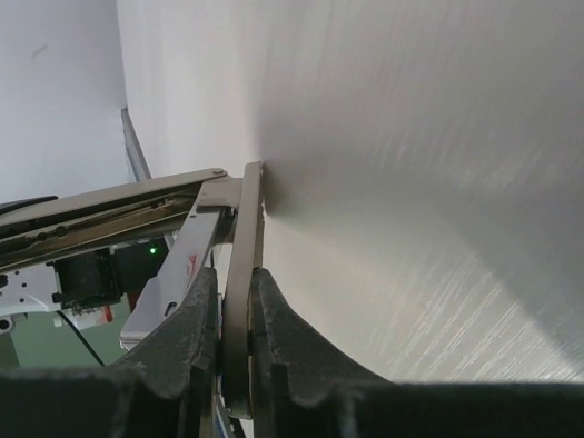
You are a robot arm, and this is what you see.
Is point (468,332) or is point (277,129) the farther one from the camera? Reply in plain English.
Point (277,129) is the more distant one.
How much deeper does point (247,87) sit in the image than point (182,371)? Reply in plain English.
by 17.7 centimeters
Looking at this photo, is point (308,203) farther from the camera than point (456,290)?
Yes.
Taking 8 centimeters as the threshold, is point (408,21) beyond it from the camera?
Yes.
